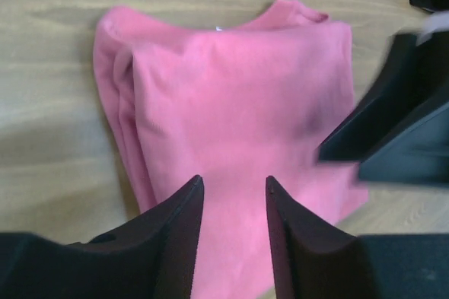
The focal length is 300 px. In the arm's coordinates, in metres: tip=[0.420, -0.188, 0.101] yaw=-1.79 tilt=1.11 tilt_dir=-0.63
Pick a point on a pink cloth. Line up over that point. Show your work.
Pink cloth: at (236, 106)
Going straight down, the gripper lands at: (164, 179)
Offset right in the picture: about 0.043 m
Offset up in the picture: about 0.054 m
Picture right, in the arm's axes = (cos(yaw), sin(yaw)) = (cos(-1.79), sin(-1.79)) = (-0.217, -0.976)
Picture up, in the arm's axes = (-sin(yaw), cos(yaw)) = (0.976, -0.217)
Move = offset right * picture right + offset up * picture up = 0.043 * (-0.217, -0.976) + 0.054 * (0.976, -0.217) = (0.043, -0.054) m
Target = tip + move = (0.420, -0.188) + (0.043, -0.054) = (0.463, -0.242) m
Distance to move = sqrt(0.043^2 + (-0.054)^2) = 0.069 m
Lined up before moving (within 0.02 m)? 0.069 >= 0.02, so no
